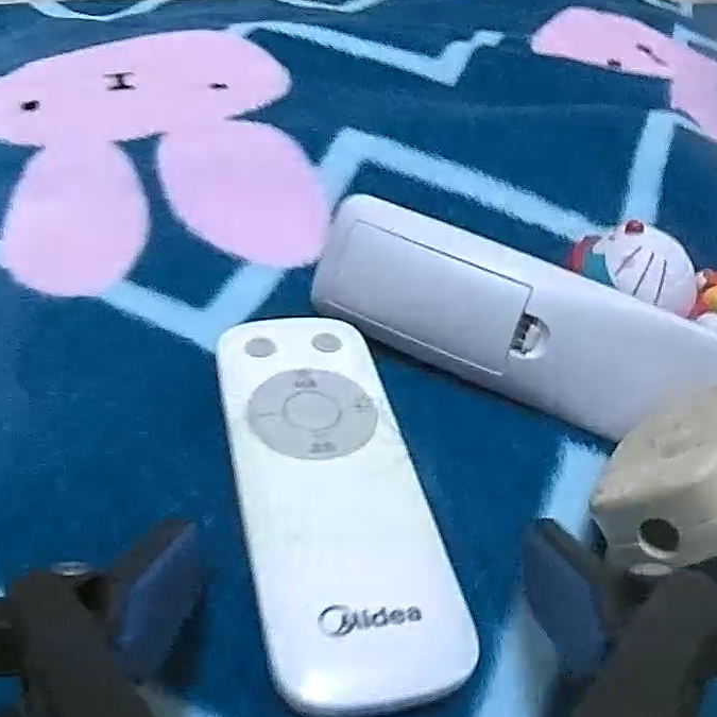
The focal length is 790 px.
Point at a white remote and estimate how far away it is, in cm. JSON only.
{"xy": [359, 598], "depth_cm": 15.3}
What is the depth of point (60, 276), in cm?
24.1
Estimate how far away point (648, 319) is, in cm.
20.2
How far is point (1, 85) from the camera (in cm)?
34.1
